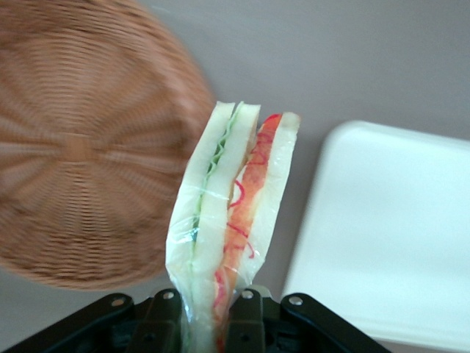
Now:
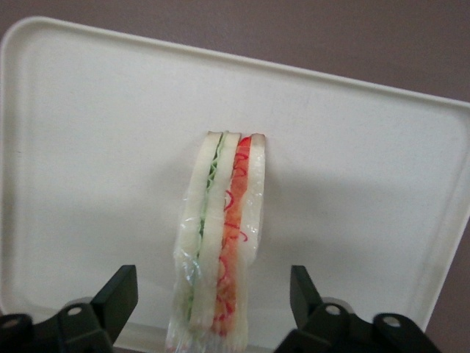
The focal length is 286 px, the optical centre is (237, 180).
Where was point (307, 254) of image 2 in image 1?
out of view
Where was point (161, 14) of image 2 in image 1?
[437, 112]
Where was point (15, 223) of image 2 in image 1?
[299, 253]
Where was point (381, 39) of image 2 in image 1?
out of view
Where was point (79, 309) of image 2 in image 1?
on the gripper
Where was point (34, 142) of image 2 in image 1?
[326, 199]
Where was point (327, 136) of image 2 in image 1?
out of view
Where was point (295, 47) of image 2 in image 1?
out of view
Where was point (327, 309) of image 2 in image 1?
on the gripper
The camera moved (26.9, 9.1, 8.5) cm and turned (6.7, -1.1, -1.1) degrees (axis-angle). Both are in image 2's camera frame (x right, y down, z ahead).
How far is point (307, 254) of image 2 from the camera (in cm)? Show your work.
In image 1: out of view, so can't triangulate
Estimated depth ≈ 23.9 cm
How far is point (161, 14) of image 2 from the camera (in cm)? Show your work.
In image 1: (437, 112)
Lens distortion: small
With the camera's turn undone = (437, 112) rotated by (-6.7, 1.1, 1.1) degrees = (442, 150)
Parallax in x = 442 - 161 = 281 px
Pixels from centre = 442 - 237 = 205 px
Depth = (focal length · move right - pixels from centre · move ahead) / parallax = (286 · 26.9 - 205 · 8.5) / 281 = (7693.4 - 1742.5) / 281 = 5950.9 / 281 = 21.2 cm
